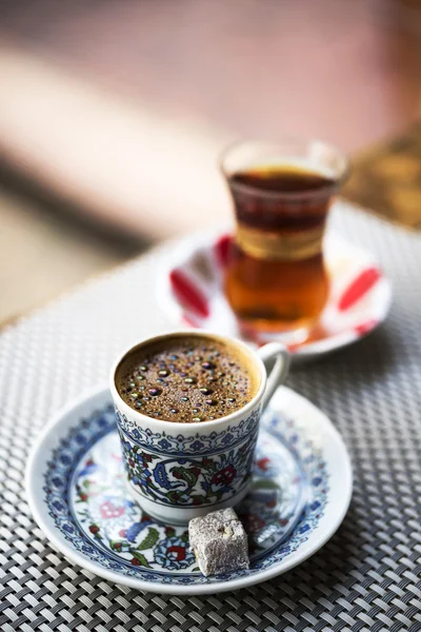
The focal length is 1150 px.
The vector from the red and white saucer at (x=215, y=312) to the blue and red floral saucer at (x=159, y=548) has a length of eighteen centimetres.
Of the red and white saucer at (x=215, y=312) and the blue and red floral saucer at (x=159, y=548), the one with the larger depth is the red and white saucer.
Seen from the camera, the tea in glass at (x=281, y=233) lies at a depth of fifty-two centimetres.
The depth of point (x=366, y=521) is forty-three centimetres.
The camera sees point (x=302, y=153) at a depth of fifty-six centimetres.
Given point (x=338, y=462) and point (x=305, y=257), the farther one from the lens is point (x=305, y=257).
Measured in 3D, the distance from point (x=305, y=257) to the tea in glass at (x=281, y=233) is two centimetres.
